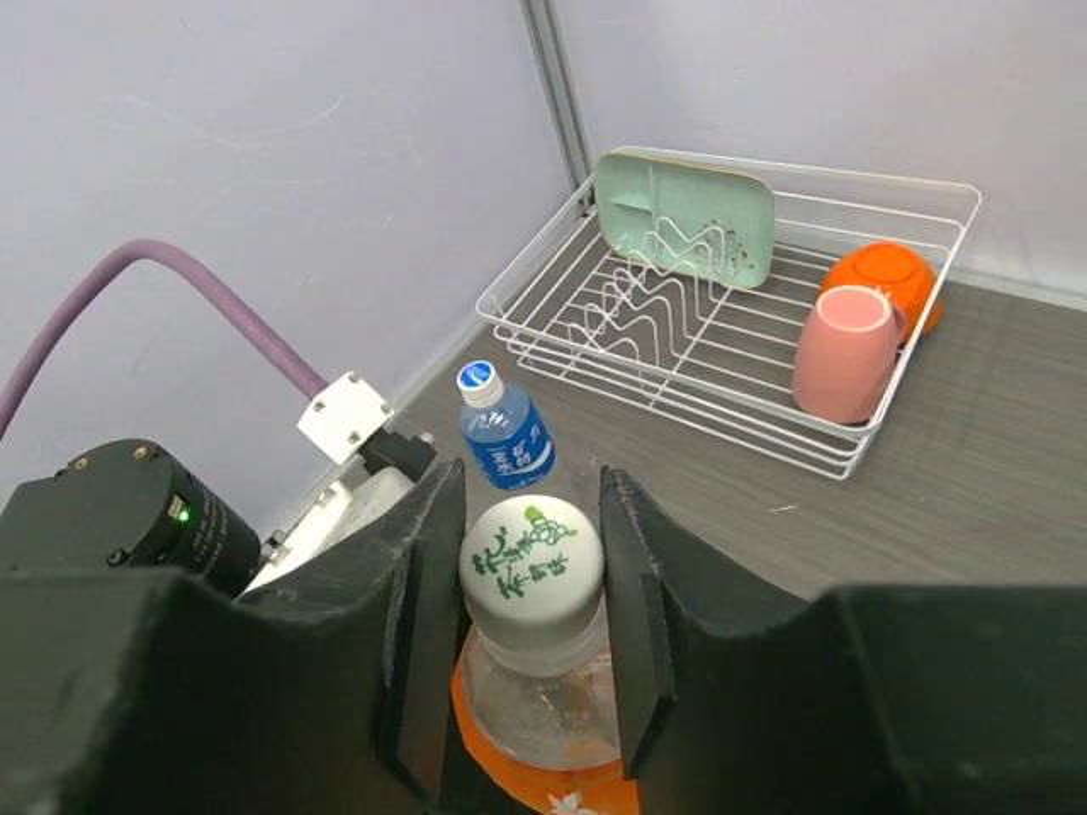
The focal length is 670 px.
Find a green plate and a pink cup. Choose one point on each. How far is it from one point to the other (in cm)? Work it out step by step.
Green plate: pixel (697, 219), depth ~ 73.2 cm
Pink cup: pixel (855, 330), depth ~ 52.8 cm
Difference in the image plane ~ 16.6 cm
Depth difference = 73.2 - 52.8 = 20.4 cm
Straight-line distance = sqrt(difference in the image plane**2 + depth difference**2) = sqrt(16.6**2 + 20.4**2) = 26.3 cm
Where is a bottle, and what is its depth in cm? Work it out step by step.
Position in the image: (503, 428)
Opposite edges: (468, 441), (534, 406)
Apparent span = sqrt((534 - 468)**2 + (441 - 406)**2) = 75 px
Actual span ~ 5.8 cm
Depth = focal length * actual span / apparent span = 670 * 5.8 / 75 = 51.8 cm
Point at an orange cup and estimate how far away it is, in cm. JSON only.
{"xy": [892, 270], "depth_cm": 62.6}
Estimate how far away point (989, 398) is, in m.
0.598
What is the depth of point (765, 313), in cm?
71.8
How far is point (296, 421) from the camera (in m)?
0.766
